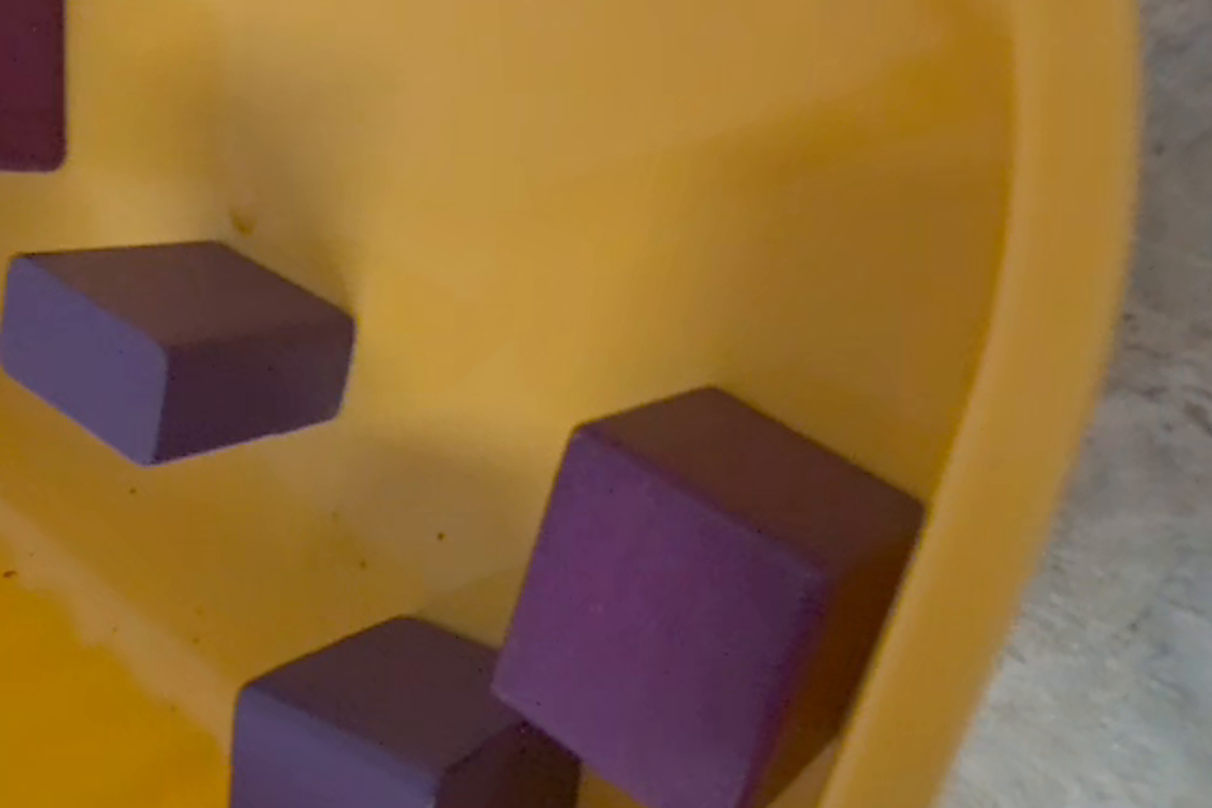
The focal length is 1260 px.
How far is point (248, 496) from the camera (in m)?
0.176
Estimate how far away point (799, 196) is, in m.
0.133
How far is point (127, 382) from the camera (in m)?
0.149
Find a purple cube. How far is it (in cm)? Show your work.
Position in the image: (719, 559)
Edges: (598, 773), (790, 431)
Span in the image = √((790 - 598)² + (773 - 431)²) = 392 px
Physical span ≈ 3.6 cm
Distance from the camera = focal length · physical span / span in the image = 1260 · 3.6 / 392 = 11.6 cm
